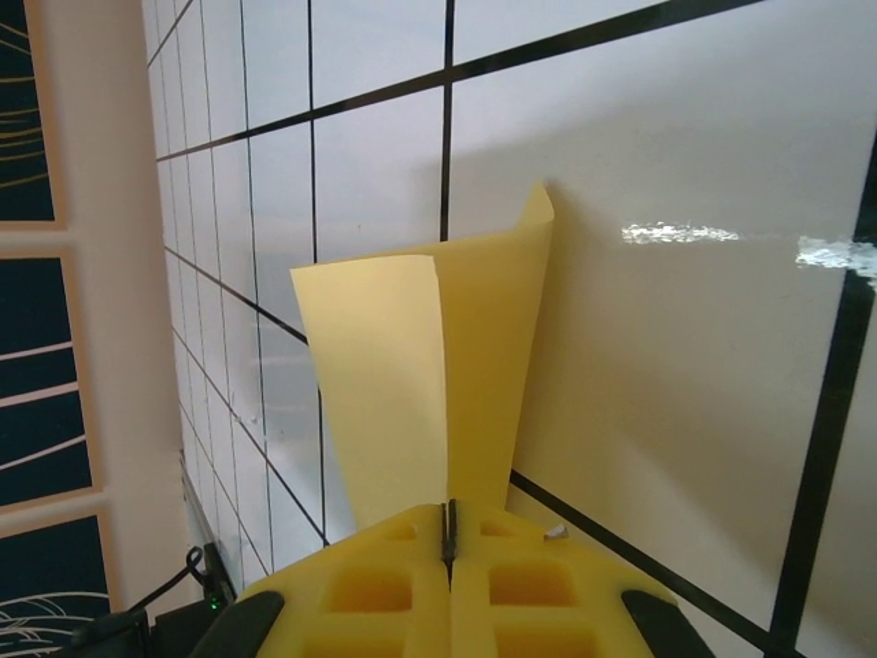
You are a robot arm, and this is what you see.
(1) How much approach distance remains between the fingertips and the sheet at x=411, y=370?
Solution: 3.3 cm forward.
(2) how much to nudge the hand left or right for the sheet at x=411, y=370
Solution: 0.8 cm left to line up with the sheet at x=411, y=370.
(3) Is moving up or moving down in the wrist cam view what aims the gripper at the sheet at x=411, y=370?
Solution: Up, toward the sheet at x=411, y=370.
